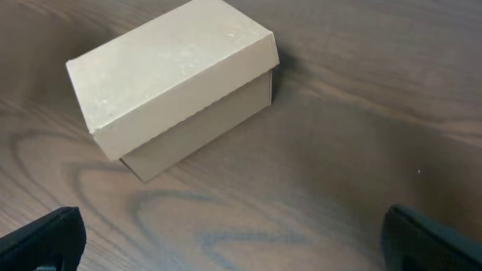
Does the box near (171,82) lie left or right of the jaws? left
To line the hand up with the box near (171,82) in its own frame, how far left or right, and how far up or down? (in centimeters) 5.6cm left, 2.2cm down
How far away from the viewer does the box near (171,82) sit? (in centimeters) roughly 29.2cm
